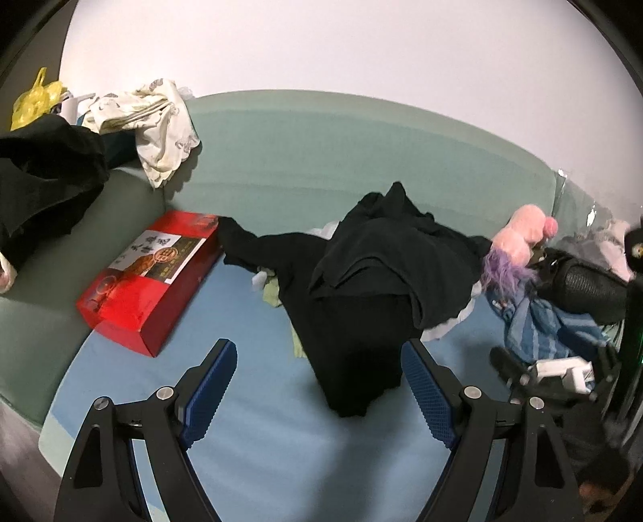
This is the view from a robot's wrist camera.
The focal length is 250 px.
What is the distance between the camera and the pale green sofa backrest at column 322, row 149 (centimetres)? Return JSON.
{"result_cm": 48.3}
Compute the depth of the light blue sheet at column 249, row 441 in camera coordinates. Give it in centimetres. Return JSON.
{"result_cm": 24.8}
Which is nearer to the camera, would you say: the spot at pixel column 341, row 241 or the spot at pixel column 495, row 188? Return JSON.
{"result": "spot at pixel column 341, row 241"}
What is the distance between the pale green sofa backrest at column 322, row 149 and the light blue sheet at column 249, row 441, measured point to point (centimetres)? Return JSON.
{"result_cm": 53.5}
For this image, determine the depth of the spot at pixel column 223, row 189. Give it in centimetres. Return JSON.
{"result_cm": 53.7}
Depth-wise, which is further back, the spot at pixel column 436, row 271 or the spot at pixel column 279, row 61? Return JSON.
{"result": "spot at pixel column 279, row 61"}
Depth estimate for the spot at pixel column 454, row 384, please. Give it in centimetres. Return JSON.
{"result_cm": 7.3}
